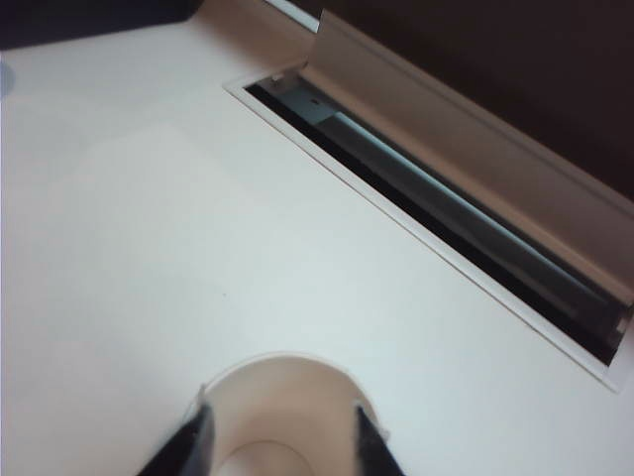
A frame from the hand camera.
Along where the gripper points, the separation between its tips and the paper cup near (282, 417) is 7.2 cm.
